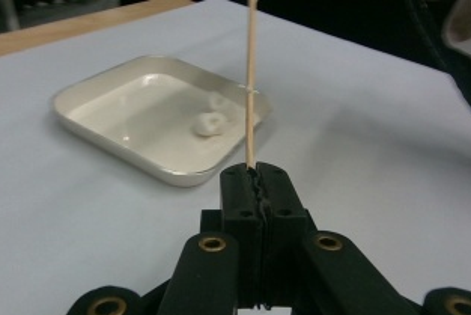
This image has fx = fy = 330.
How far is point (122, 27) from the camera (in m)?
0.44
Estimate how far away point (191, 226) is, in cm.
21.2
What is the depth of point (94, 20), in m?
0.49
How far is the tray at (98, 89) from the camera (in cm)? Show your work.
True size ≈ 14.7 cm
Edge pixels: (91, 77), (235, 149)
Apparent size = √((235 − 91)² + (149 − 77)²) = 161 px
Distance from the camera = focal length × true size ÷ apparent size = 330 × 14.7 ÷ 161 = 30.1 cm
